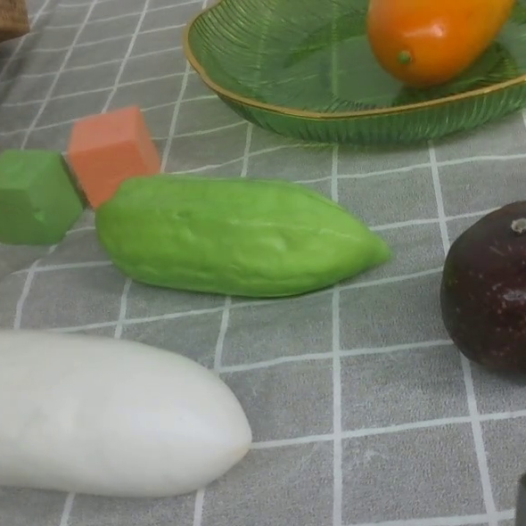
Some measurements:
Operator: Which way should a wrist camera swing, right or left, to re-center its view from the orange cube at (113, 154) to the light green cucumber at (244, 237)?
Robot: right
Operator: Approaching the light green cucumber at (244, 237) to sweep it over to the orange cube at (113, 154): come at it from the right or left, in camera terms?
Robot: right
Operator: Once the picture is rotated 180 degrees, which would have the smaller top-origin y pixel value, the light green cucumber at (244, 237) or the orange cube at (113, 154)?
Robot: the light green cucumber
